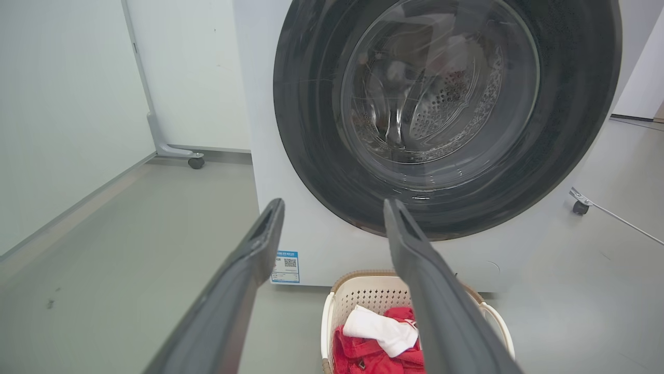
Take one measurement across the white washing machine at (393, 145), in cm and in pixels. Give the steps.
Actual span ≈ 56.4 cm
Edges: (251, 145), (591, 145)
Span in pixels = 591 − 251 = 340 px
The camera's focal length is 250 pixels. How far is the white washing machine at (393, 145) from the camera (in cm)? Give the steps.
Depth = focal length × actual span / span in pixels = 250 × 56.4 / 340 = 41.5 cm
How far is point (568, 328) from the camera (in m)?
0.62
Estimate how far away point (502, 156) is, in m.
0.44
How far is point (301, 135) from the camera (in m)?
0.41
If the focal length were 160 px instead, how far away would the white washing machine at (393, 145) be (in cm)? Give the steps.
Depth = focal length × actual span / span in pixels = 160 × 56.4 / 340 = 26.5 cm
